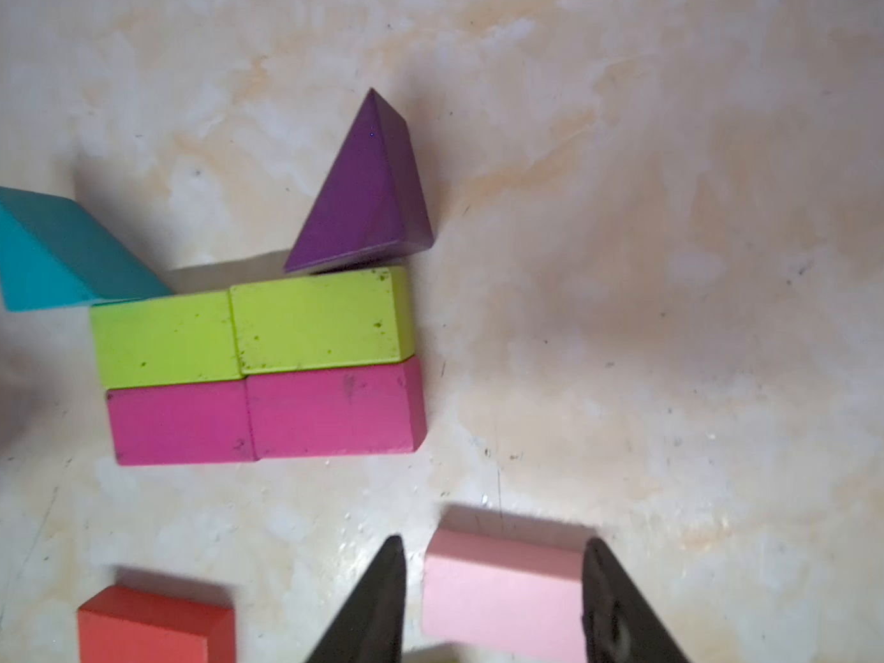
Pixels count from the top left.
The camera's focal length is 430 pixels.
Which of the red-orange brick at [159, 646] or the lime brick at [163, 340] leaves more empty space between itself and the top of the image? -> the red-orange brick
Were the lime brick at [163, 340] dragged directly toward the gripper, would it drift right or left in this view? -> right
If the picture were gradually cropped from its right side, which of the skewed magenta brick at [329, 412] or the lime brick at [163, 340] would survive longer? -> the lime brick
Suppose an object were set at the exact midpoint of the pink brick at [503, 590] and the red-orange brick at [159, 646]. Would it show up left of the pink brick at [503, 590] in the image? -> yes
Suppose the red-orange brick at [159, 646] and the skewed magenta brick at [329, 412] switched positions. On which side of the red-orange brick at [159, 646] would the skewed magenta brick at [329, 412] then be, left or right? -> left
